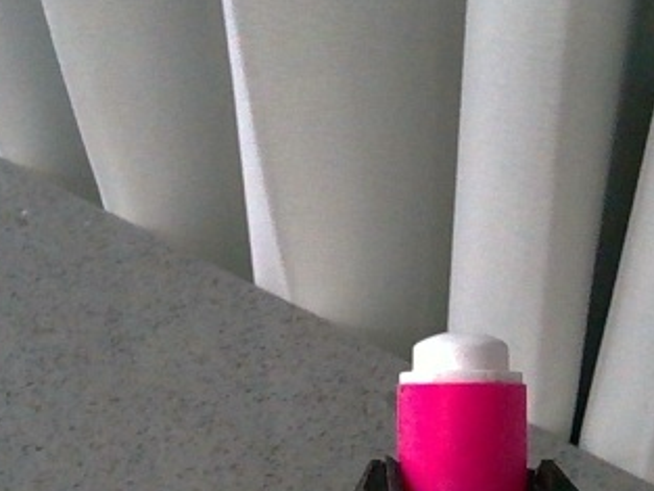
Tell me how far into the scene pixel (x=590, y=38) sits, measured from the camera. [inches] 9.9 in
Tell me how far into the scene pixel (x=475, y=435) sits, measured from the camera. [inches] 3.4 in
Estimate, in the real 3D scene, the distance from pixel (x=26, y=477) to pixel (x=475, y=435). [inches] 13.0 in
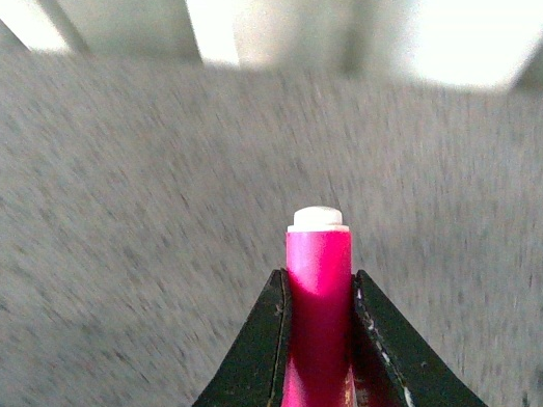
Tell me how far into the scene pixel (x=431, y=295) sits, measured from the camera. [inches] 7.1 in
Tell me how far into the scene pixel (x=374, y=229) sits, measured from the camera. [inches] 7.7 in
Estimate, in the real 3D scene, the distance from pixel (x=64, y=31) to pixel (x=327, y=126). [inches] 6.8 in
